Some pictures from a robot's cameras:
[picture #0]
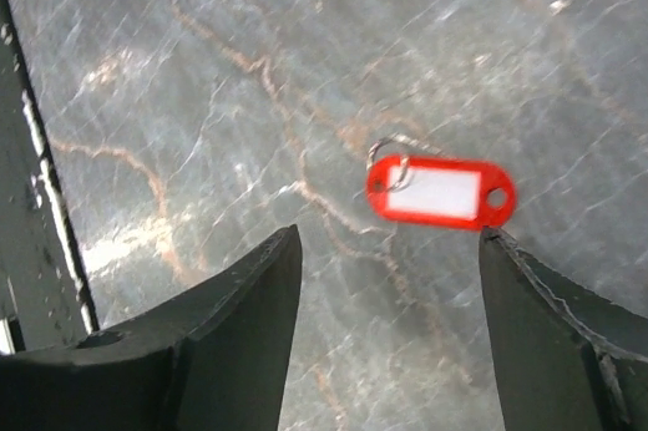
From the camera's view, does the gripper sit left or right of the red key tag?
Left.
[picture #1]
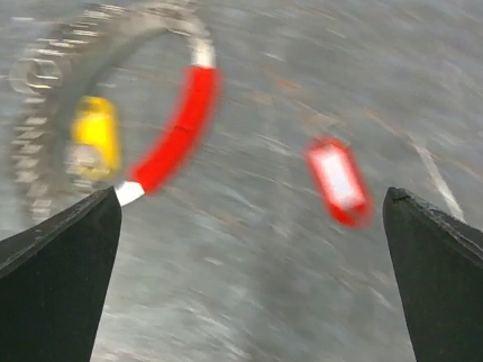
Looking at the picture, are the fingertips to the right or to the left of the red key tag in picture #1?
Left.
